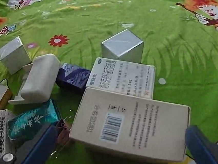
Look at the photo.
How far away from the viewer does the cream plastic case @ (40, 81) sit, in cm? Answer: 16.1 cm
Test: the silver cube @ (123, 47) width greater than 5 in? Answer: no
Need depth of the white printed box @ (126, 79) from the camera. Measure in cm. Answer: 16.2 cm
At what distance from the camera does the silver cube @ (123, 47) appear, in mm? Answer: 185 mm
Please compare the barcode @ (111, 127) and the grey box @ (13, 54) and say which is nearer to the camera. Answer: the barcode
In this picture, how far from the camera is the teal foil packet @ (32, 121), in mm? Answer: 151 mm
